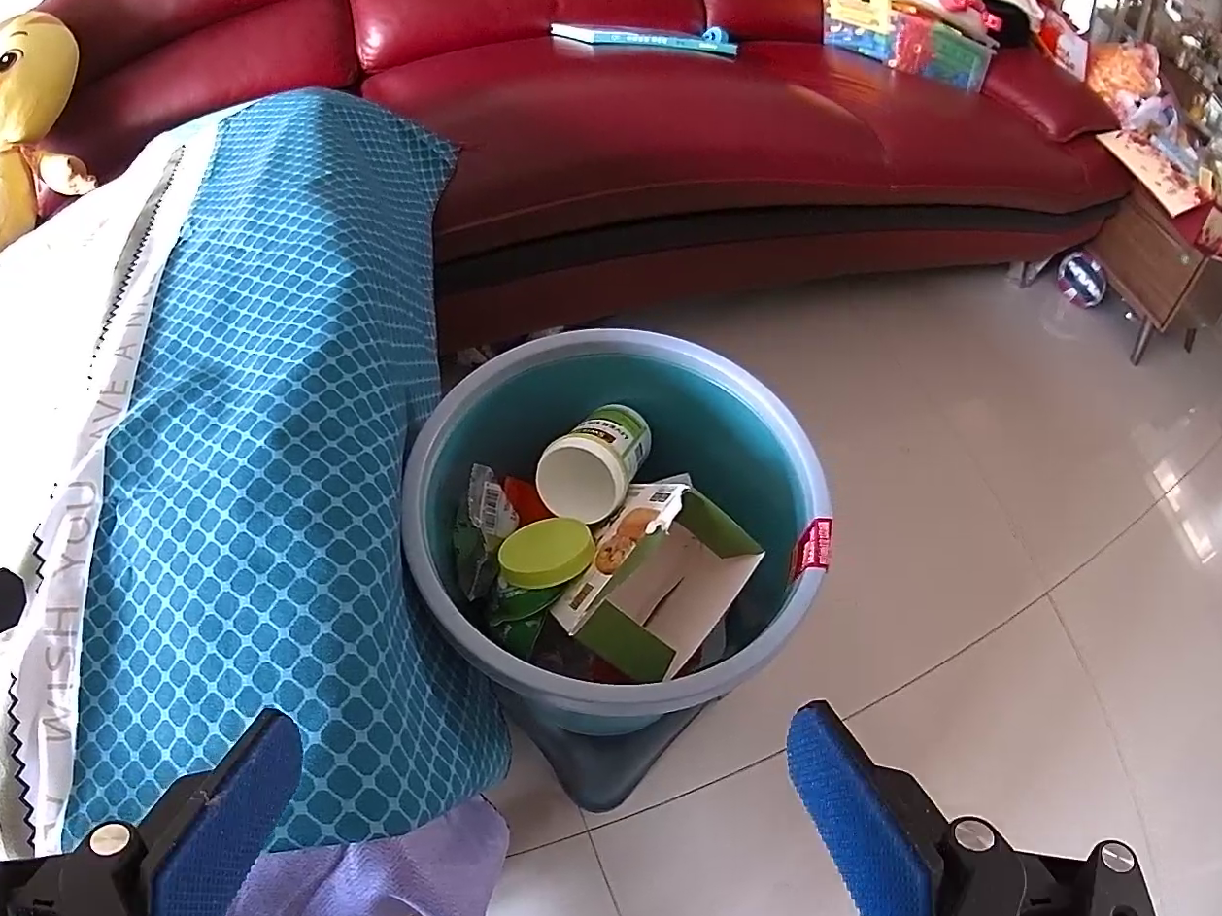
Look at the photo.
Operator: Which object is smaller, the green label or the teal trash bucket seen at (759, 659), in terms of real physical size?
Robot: The green label.
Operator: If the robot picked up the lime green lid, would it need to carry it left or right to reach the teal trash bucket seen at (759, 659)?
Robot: Right.
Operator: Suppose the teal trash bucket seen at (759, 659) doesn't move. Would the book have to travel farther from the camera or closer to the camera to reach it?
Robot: Closer.
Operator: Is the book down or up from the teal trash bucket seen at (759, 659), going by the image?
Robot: Up.
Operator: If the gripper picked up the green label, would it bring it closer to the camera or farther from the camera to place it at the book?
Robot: Farther.
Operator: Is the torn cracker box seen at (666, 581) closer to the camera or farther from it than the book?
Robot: Closer.
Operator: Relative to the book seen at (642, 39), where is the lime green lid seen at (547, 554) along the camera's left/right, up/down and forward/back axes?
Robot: Left by 16.0 cm, down by 84.1 cm, back by 37.7 cm.
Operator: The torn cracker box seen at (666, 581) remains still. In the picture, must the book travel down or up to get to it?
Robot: Down.
